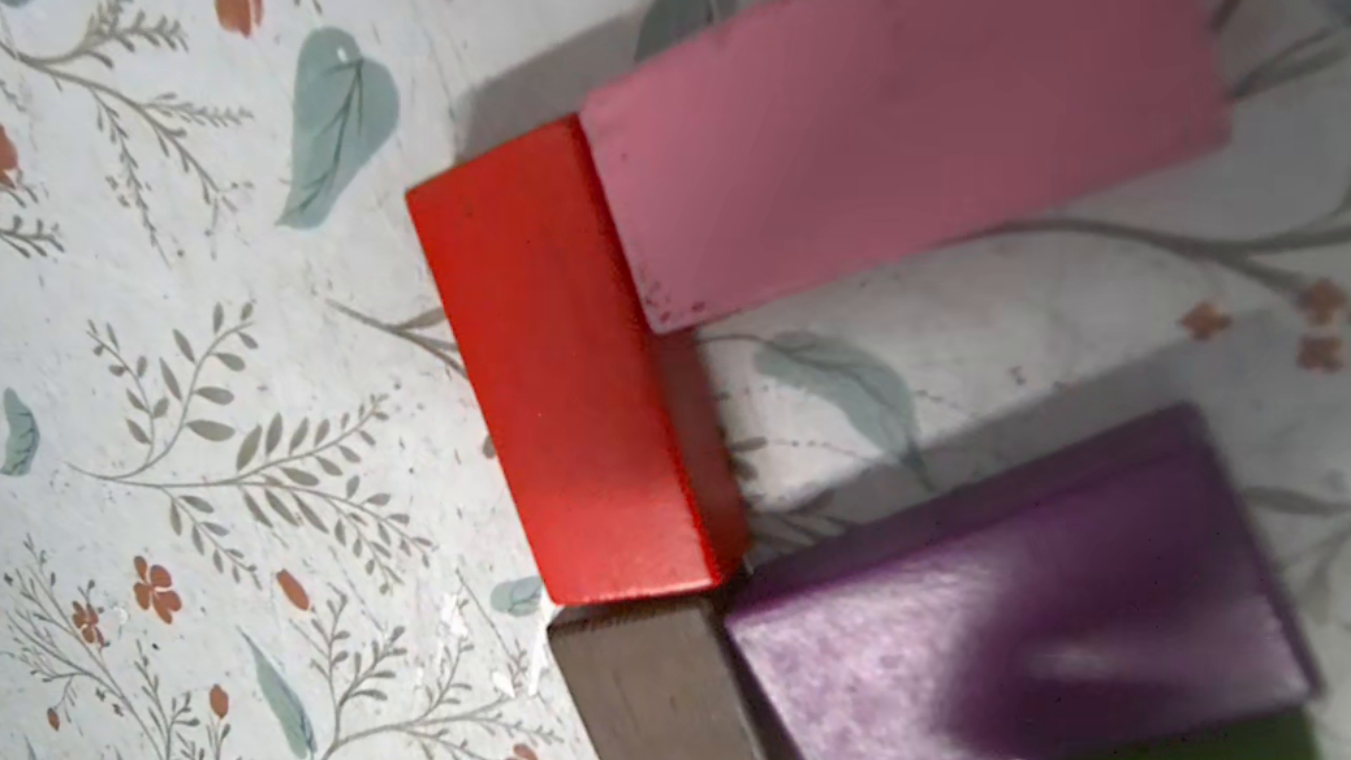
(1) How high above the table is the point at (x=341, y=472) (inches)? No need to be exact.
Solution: Around 0 inches
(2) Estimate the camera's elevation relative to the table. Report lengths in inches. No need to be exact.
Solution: Around 4 inches
